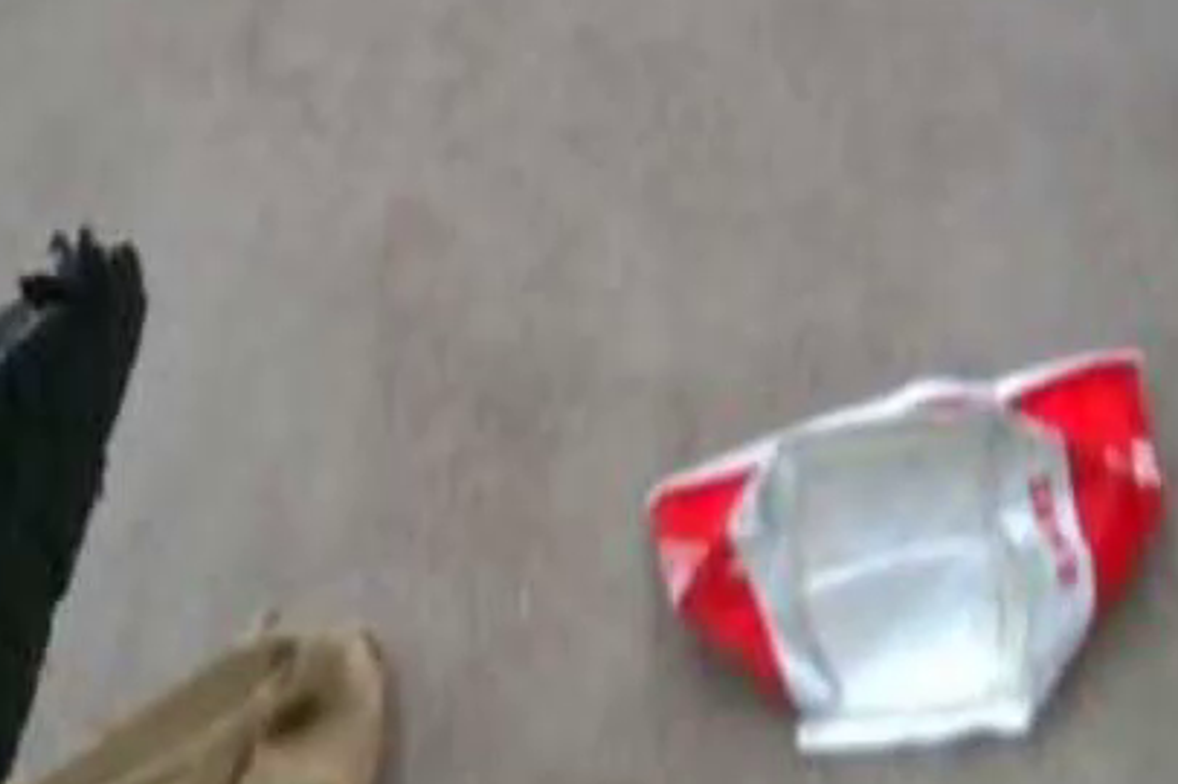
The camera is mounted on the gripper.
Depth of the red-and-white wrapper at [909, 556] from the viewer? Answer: 41.3 cm
